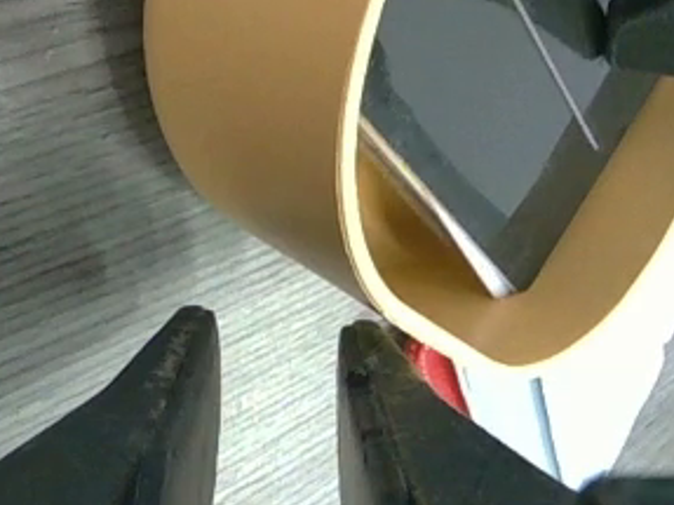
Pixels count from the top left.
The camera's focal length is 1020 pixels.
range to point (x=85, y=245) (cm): 14.0
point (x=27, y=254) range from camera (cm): 13.4
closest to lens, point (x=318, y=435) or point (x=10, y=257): point (x=10, y=257)
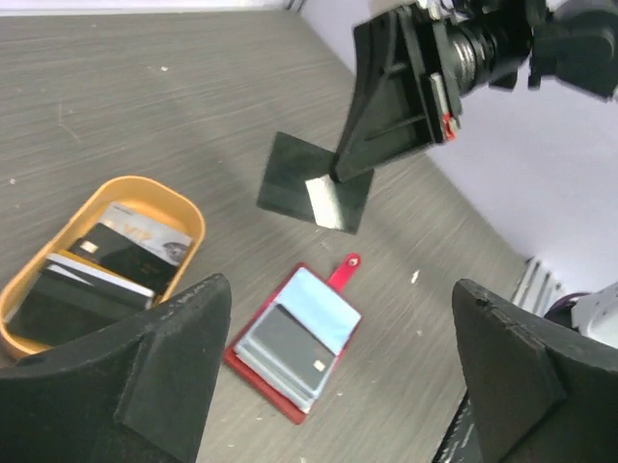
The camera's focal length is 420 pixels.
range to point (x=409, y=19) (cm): 28.0
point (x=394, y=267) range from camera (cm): 59.4
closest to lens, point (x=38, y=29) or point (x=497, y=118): point (x=38, y=29)
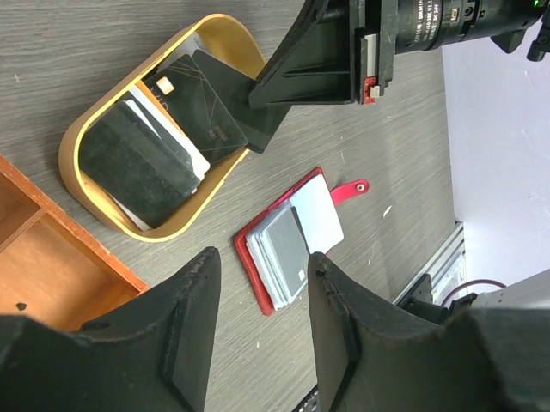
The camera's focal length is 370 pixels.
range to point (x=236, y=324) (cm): 37.6
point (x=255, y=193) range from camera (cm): 38.3
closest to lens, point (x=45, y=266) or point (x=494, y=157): point (x=45, y=266)
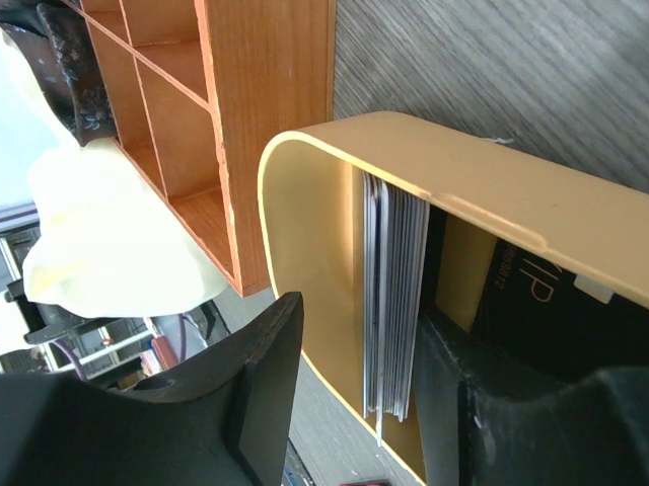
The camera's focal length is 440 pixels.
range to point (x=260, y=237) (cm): 19.0
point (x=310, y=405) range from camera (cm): 33.5
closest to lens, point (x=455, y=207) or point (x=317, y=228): point (x=455, y=207)
